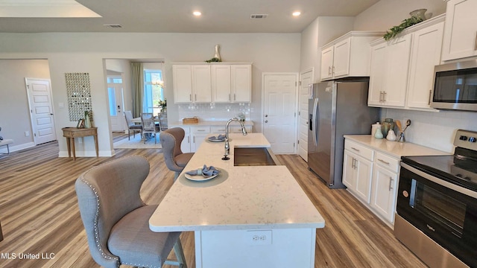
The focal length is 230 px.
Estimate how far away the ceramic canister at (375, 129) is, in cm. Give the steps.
Edge pixels: (375, 123), (375, 137)
True span ≈ 19.6 cm
Span in the image = 137 - 123 = 14 px
Distance from the camera = focal length * true span / span in the image = 230 * 19.6 / 14 = 322.0 cm
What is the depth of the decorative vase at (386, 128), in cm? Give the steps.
Edge pixels: (384, 118), (385, 137)
True span ≈ 25.9 cm
Span in the image = sqrt((385 - 384)^2 + (137 - 118)^2) = 19 px
Distance from the camera = focal length * true span / span in the image = 230 * 25.9 / 19 = 313.5 cm
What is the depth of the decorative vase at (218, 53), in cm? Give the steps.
Edge pixels: (217, 44), (219, 61)
True span ≈ 40.3 cm
Span in the image = sqrt((219 - 217)^2 + (61 - 44)^2) = 17 px
Distance from the camera = focal length * true span / span in the image = 230 * 40.3 / 17 = 545.2 cm
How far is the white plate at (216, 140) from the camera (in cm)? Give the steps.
Edge pixels: (208, 141), (225, 140)
True span ≈ 20.5 cm
Span in the image = sqrt((225 - 208)^2 + (141 - 140)^2) = 17 px
Distance from the camera = focal length * true span / span in the image = 230 * 20.5 / 17 = 277.4 cm
